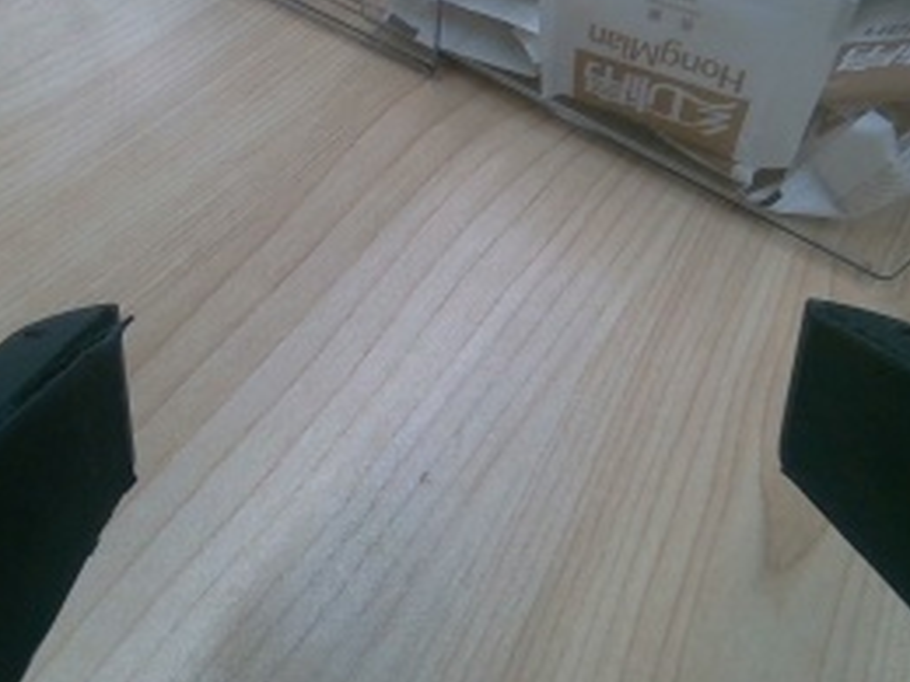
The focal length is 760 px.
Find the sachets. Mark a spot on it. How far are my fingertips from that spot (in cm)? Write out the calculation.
Where the fingertips would meet: pixel (439, 344), depth ≈ 11.4 cm
Sachets: pixel (666, 68), depth ≈ 17.7 cm
Forward = object depth - fingertip depth = 17.7 - 11.4 = 6.3 cm
Right of the fingertips ≈ 5.9 cm
Down from the fingertips ≈ -6.0 cm
Total distance = √(forward² + right² + down²) = √(6.3² + 5.9² + (-6.0)²) = 10.5 cm
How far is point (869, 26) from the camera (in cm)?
17.4
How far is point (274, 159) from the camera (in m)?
0.20
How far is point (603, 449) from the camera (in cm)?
15.9
